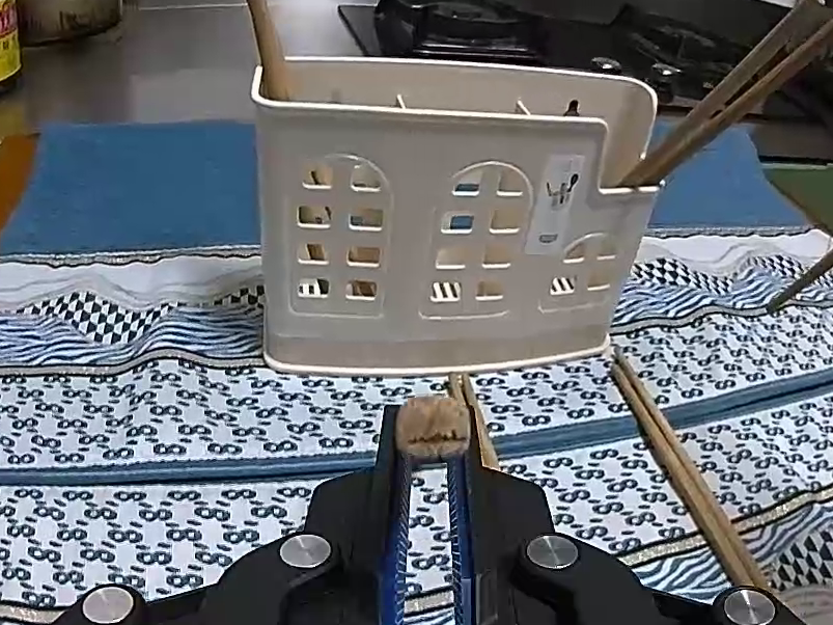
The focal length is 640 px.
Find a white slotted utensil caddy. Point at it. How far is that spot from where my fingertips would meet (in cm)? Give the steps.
Where the fingertips would meet: at (430, 430), depth ≈ 13.1 cm
White slotted utensil caddy: at (456, 237), depth ≈ 28.2 cm
Forward = object depth − fingertip depth = 28.2 − 13.1 = 15.1 cm
Right of the fingertips ≈ 1.1 cm
Down from the fingertips ≈ -4.6 cm
Straight-line distance = √(forward² + right² + down²) = √(15.1² + 1.1² + (-4.6)²) = 15.8 cm
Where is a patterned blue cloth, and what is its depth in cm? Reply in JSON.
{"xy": [135, 424], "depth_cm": 26.8}
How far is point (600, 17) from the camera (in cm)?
118.1
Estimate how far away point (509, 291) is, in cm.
30.8
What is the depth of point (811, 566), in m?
0.248
